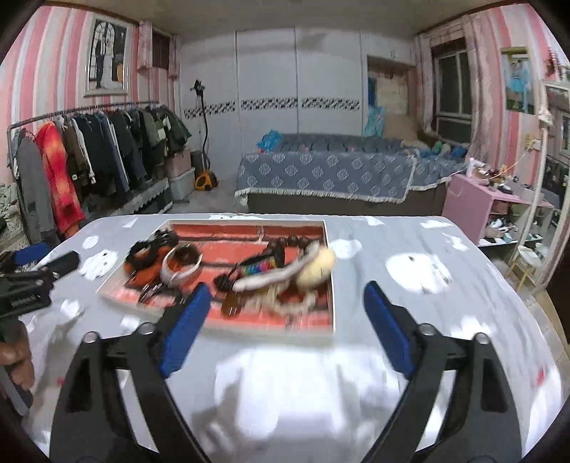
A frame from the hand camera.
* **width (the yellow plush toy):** 2.8cm
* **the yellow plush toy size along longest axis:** 5.9cm
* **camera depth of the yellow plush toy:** 24.1cm
